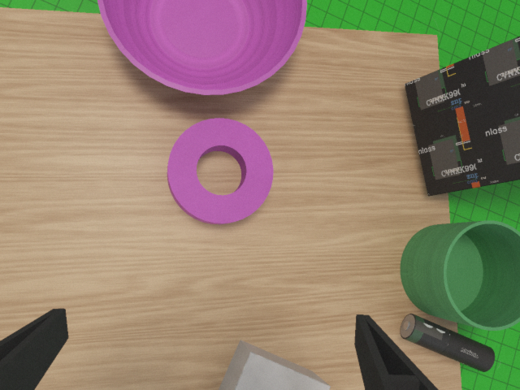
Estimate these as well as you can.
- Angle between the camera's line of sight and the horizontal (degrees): 77
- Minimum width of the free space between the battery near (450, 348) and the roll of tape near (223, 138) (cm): 13.1
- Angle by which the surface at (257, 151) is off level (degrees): 0
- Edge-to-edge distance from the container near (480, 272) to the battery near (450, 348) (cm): 0.5
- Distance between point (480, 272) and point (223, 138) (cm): 21.3
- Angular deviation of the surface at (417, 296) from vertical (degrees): 1
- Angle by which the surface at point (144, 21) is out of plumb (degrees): 52
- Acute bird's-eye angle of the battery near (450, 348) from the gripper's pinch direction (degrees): 22
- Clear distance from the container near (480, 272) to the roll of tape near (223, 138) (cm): 11.0
